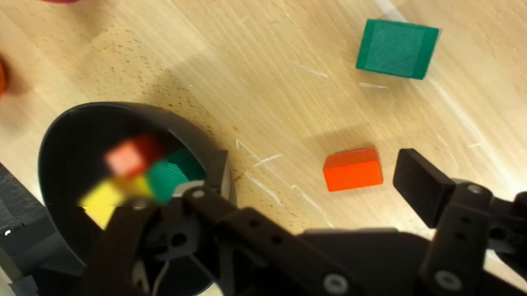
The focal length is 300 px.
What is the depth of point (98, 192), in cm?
27.8
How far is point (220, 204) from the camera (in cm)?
10.5
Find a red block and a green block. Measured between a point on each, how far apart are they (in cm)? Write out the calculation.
Red block: at (130, 158), depth ≈ 25.2 cm
Green block: at (397, 45), depth ≈ 17.3 cm
Difference across the image ≈ 20.0 cm
Depth difference = 25.2 − 17.3 = 7.9 cm
Distance = √(difference across the image² + depth difference²) = √(20.0² + 7.9²) = 21.5 cm
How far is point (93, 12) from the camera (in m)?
0.26
